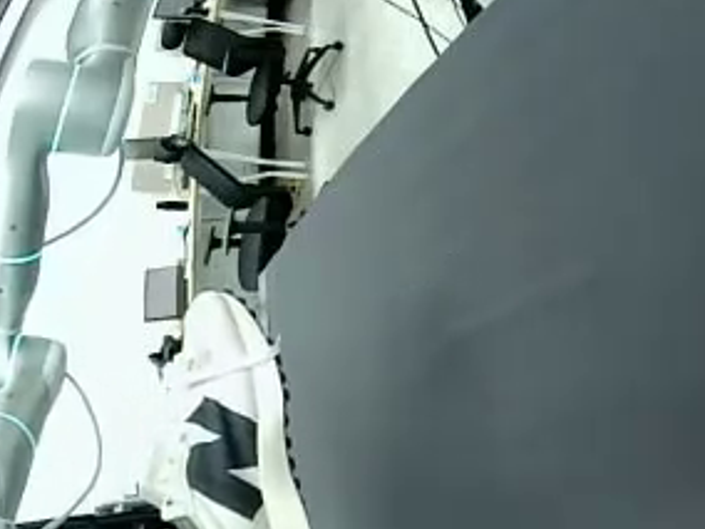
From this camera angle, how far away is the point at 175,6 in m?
4.07

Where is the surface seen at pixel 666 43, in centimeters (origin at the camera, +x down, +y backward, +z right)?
(-20.1, -35.4, 24.4)

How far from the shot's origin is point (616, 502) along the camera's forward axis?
0.35 metres

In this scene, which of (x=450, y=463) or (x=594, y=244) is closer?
(x=594, y=244)

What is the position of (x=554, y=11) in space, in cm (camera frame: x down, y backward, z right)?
(-27.6, -47.6, 19.3)

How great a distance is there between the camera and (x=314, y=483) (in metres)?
0.97

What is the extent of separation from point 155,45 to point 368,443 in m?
4.51

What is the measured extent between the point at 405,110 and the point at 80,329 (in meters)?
3.14

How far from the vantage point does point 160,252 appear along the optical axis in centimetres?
357.1

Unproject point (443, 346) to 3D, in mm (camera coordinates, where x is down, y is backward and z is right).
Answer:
(95, -602, 106)

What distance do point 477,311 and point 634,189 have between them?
0.744 feet

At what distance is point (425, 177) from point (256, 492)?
17.63 inches

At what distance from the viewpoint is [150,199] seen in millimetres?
3687

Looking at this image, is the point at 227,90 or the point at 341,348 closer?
the point at 341,348

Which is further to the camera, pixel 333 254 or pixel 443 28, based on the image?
pixel 443 28

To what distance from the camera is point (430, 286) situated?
2.094 ft

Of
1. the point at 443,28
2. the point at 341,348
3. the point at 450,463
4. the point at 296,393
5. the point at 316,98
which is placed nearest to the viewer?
the point at 450,463

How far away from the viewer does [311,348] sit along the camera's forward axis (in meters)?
1.00

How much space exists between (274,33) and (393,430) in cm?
456.7

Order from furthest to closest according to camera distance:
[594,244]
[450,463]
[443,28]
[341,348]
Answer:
[443,28]
[341,348]
[450,463]
[594,244]

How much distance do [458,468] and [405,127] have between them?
463mm

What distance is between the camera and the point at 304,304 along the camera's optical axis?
105.1 cm

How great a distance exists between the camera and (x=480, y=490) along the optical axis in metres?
0.51
